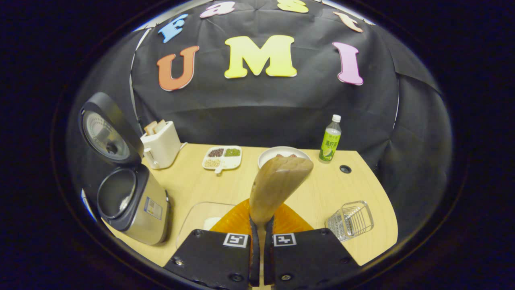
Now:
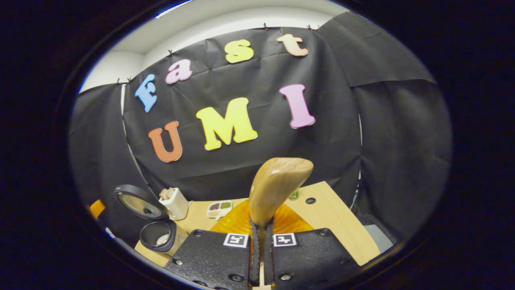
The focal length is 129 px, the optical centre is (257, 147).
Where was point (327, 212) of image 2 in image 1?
[364, 187]
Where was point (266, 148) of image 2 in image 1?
[303, 91]
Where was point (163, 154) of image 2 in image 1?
[167, 81]
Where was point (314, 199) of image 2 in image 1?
[348, 169]
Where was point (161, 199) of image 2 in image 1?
[144, 135]
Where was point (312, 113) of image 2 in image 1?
[361, 75]
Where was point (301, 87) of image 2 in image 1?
[355, 50]
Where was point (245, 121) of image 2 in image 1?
[286, 56]
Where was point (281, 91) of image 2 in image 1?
[334, 44]
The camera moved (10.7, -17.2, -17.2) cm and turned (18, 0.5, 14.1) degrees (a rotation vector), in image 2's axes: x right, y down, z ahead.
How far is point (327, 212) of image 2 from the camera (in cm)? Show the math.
Match in image 1: (364, 187)
Lens distortion: too large to triangulate
Depth by eye: about 44.9 cm
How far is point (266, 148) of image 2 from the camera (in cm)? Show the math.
Match in image 1: (303, 91)
Lens distortion: too large to triangulate
Depth by eye: about 80.2 cm
